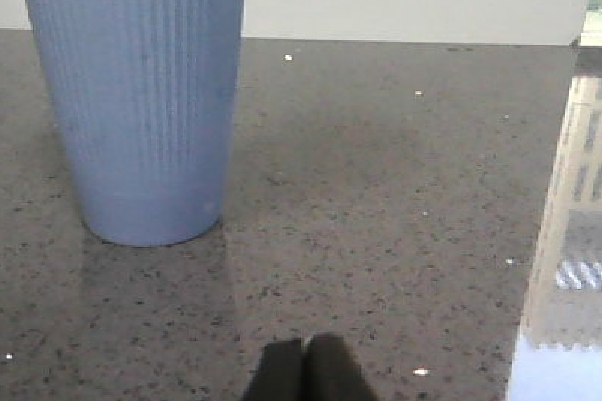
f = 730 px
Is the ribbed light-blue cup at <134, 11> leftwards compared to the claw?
Yes.
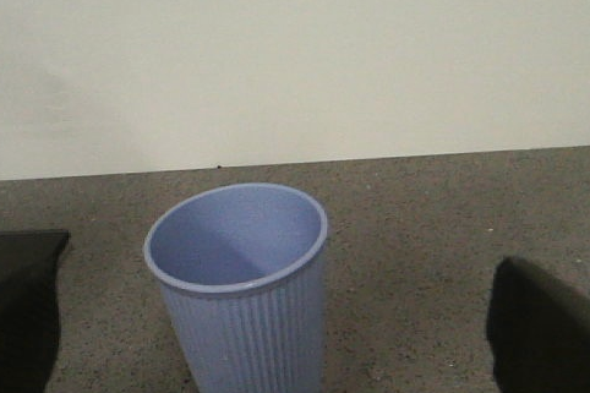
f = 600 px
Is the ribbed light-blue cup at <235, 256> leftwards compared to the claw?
Yes.
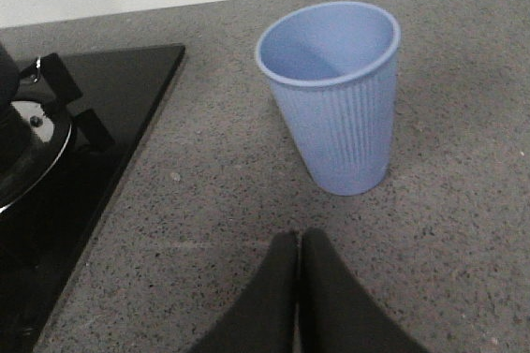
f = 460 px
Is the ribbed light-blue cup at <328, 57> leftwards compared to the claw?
No.
